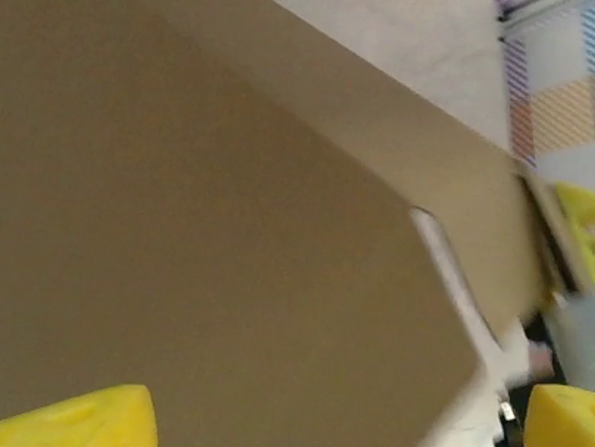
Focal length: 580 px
distance from camera to the spot at pixel (182,49)? In centimeters, please.
16.4 centimeters
Can you tell if the spot at pixel (410,122) is more than 7 centimeters away from the camera?
yes
What's nearer the camera in this picture, the spot at pixel (134,6) or the spot at pixel (554,149)?
the spot at pixel (134,6)
Please tell me the depth of the spot at pixel (159,396) as seen from the camera. In centimeters, please.
18.4 centimeters
